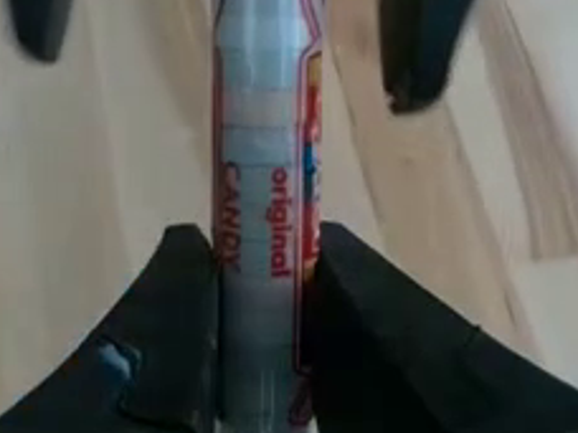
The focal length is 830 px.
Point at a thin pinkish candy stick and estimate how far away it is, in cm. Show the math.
Position in the image: (262, 62)
Endpoints: (211, 170), (317, 171)
Size in the image = √((317 − 211)² + (171 − 170)²) = 106 px
True size ≈ 1.2 cm
Distance from the camera = focal length × true size ÷ size in the image = 830 × 1.2 ÷ 106 = 9.4 cm
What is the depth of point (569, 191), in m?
0.312
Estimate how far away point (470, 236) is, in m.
0.296
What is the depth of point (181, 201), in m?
0.287
